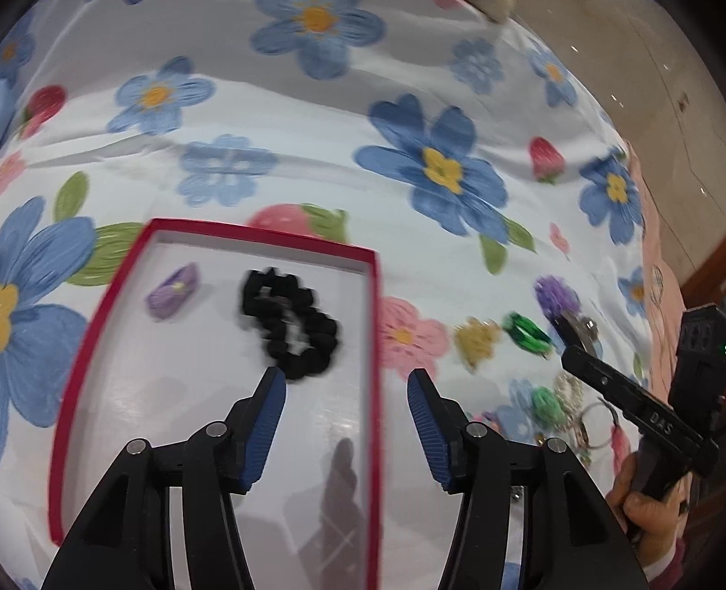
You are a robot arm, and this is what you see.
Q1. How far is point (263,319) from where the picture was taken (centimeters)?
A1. 19.5 cm or so.

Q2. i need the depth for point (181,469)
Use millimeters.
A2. 56 mm from the camera.

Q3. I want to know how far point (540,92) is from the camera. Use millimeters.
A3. Maybe 369 mm.

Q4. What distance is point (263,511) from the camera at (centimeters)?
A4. Around 13.0 cm.

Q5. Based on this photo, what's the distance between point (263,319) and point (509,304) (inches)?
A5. It's about 10.6 in.

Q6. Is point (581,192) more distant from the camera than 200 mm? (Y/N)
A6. Y

